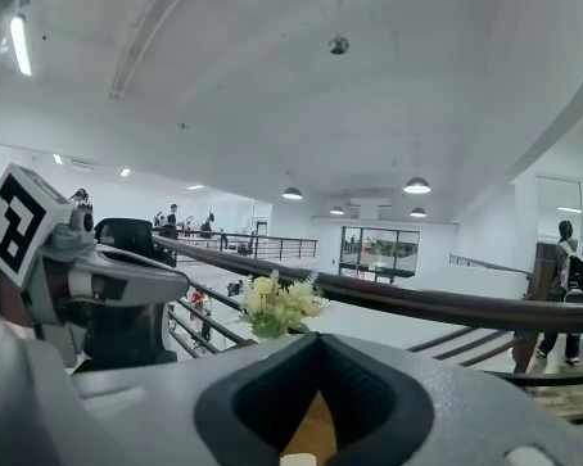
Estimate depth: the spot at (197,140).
About 3.82 m.
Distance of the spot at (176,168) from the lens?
Around 4.25 m.
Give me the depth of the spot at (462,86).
Close to 1.75 m.
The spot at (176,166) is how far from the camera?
The depth is 4.22 m.
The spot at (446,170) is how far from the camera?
Its depth is about 3.55 m.
